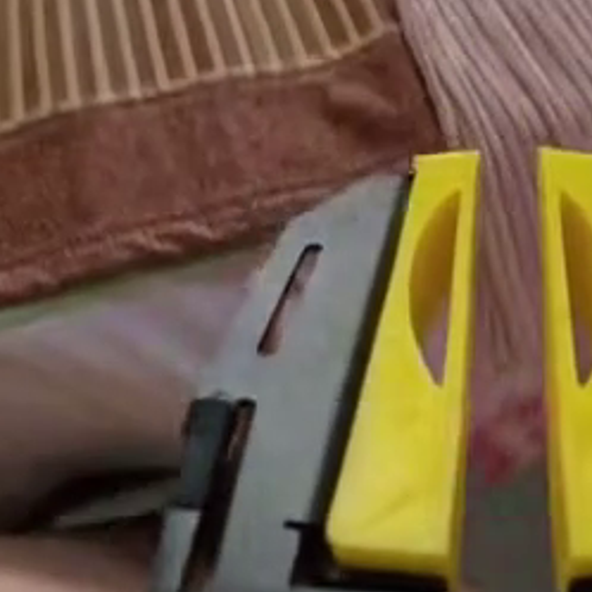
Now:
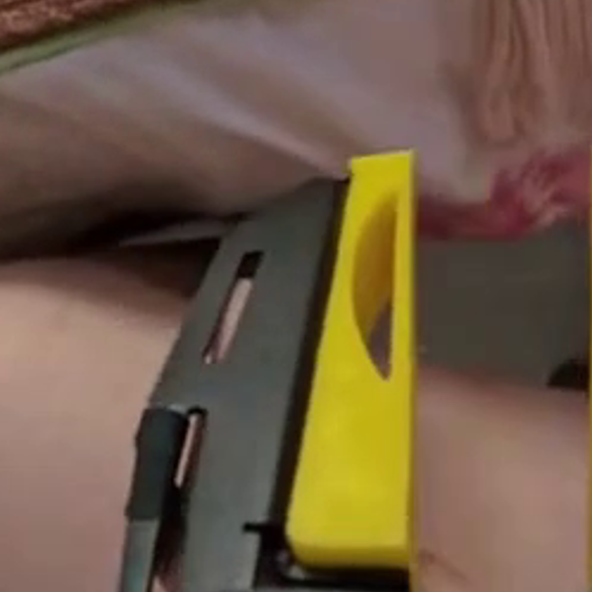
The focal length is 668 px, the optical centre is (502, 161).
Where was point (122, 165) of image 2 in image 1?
[106, 426]
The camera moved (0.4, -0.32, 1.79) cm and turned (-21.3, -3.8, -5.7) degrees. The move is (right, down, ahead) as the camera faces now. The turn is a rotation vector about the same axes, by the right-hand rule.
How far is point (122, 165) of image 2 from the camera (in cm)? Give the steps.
In image 1: (106, 426)
Lens distortion: too large to triangulate
Depth by eye ≈ 25.8 cm
